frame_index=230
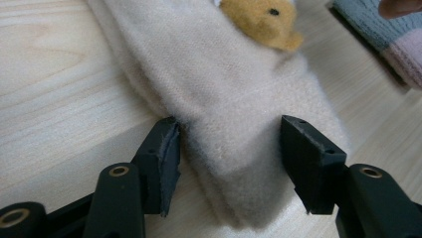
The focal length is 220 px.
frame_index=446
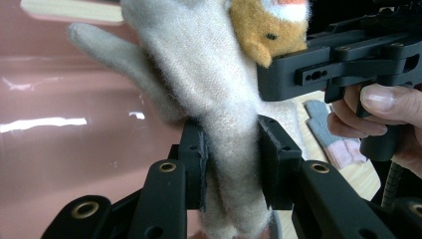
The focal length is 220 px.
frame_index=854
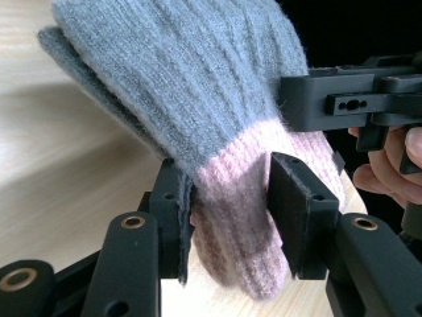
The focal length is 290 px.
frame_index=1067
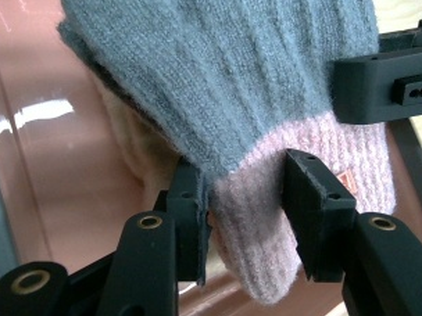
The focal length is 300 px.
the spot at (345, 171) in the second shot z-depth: 48.3cm
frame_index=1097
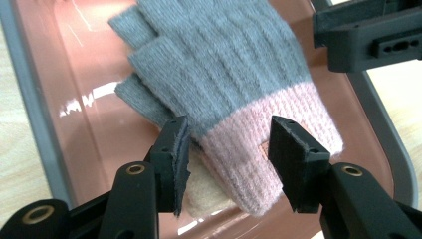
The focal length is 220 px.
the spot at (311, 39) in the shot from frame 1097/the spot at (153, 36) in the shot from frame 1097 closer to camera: the spot at (153, 36) in the shot from frame 1097
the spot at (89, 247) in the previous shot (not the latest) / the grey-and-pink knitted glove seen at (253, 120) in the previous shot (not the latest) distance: 12.4cm
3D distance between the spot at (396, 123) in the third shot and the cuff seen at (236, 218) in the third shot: 8.8cm
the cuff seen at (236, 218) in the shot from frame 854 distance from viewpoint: 9.0cm
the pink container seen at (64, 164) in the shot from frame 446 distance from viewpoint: 19.6cm
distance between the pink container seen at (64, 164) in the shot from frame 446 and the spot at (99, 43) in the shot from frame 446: 15.3cm
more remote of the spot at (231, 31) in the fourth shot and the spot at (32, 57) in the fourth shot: the spot at (32, 57) in the fourth shot
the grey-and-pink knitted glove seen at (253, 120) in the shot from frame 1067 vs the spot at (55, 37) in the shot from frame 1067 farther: the spot at (55, 37) in the shot from frame 1067
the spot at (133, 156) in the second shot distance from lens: 23.6cm
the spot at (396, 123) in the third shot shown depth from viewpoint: 12.6cm
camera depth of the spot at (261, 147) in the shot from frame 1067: 8.9cm
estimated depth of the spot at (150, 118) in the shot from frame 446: 26.2cm
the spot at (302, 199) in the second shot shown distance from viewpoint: 6.9cm
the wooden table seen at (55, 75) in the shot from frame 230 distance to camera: 10.4cm
